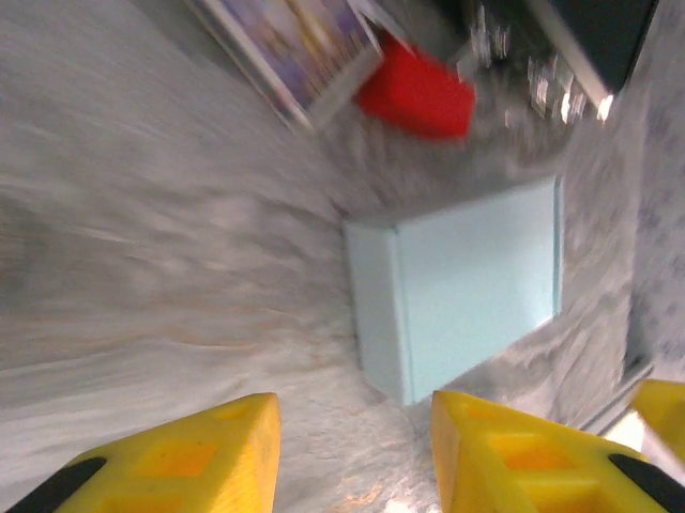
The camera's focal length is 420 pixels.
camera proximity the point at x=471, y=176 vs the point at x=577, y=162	The point at x=471, y=176
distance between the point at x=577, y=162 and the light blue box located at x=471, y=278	20.2 centimetres
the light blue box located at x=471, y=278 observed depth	24.1 centimetres
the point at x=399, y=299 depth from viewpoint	21.3 centimetres
